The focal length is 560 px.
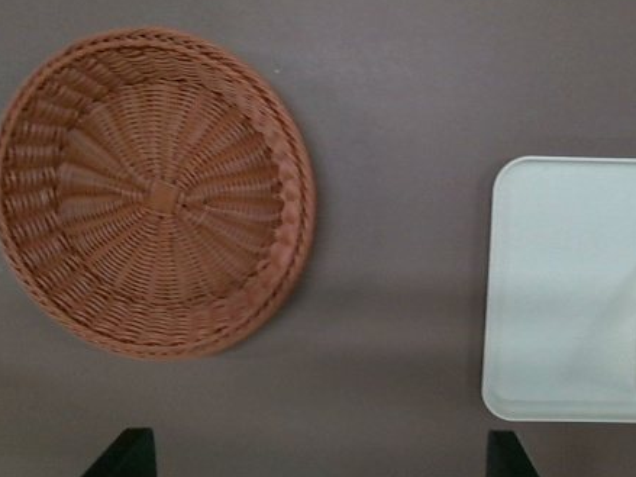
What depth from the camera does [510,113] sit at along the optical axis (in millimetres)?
523

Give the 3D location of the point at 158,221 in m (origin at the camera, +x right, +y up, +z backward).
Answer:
(-0.152, 0.016, -0.556)

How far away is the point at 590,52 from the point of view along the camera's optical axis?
509 mm

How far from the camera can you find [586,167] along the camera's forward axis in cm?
52.1

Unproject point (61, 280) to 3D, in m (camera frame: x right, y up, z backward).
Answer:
(-0.243, -0.040, -0.557)

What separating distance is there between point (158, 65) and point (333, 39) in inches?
6.31

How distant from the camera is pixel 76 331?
0.54m

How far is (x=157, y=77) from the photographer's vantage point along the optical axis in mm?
535

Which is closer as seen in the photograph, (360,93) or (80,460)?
(360,93)

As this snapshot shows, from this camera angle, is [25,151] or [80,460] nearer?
[25,151]

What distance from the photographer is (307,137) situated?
0.55m

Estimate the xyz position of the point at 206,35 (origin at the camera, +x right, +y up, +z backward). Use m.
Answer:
(-0.103, 0.190, -0.541)

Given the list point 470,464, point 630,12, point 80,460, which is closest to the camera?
point 630,12

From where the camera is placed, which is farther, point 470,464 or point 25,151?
point 470,464

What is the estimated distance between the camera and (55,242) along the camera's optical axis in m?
0.56

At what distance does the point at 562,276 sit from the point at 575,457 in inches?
7.76

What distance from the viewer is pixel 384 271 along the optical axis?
555 millimetres

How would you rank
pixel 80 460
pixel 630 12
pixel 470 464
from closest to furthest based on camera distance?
pixel 630 12
pixel 470 464
pixel 80 460

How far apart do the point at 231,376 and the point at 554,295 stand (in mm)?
338

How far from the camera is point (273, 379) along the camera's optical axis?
1.908 ft

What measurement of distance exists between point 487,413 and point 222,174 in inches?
14.15

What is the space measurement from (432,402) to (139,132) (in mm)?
392

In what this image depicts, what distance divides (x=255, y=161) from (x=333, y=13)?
15.5 cm
